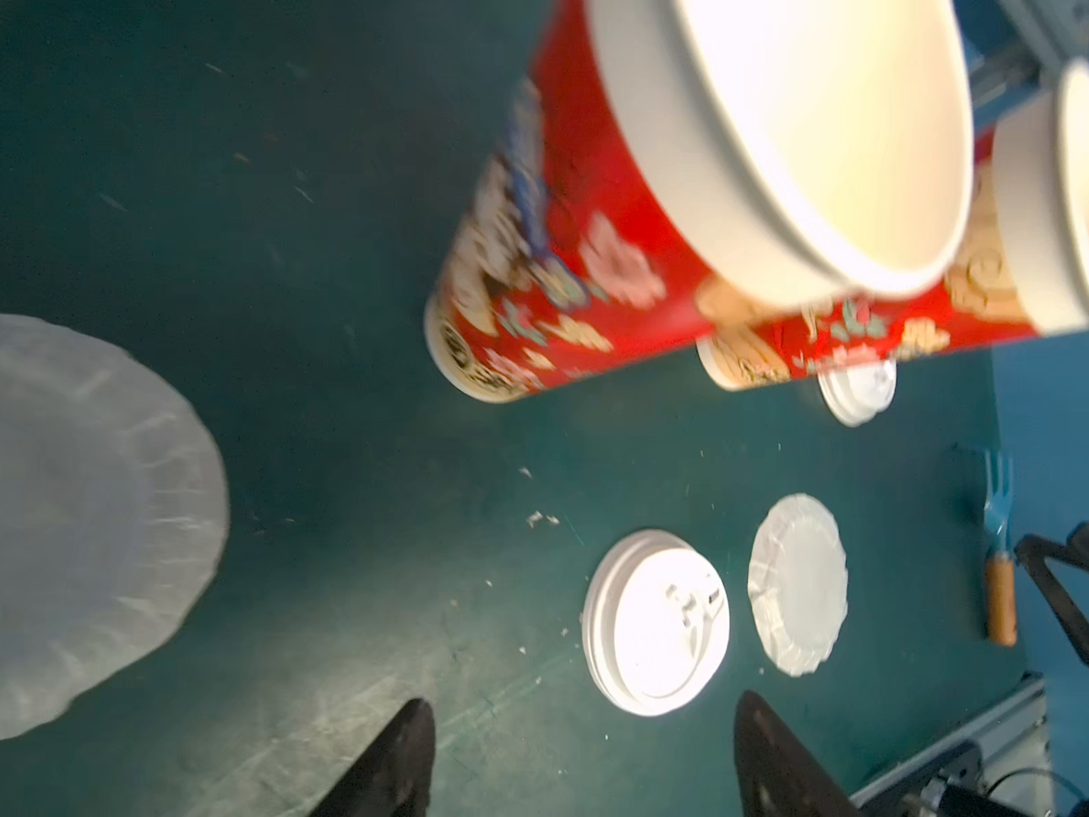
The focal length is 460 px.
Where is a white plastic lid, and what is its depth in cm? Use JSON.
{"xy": [656, 618], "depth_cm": 23.5}
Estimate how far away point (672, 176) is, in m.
0.066
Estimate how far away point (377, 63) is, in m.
0.197
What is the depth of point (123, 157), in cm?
15.2
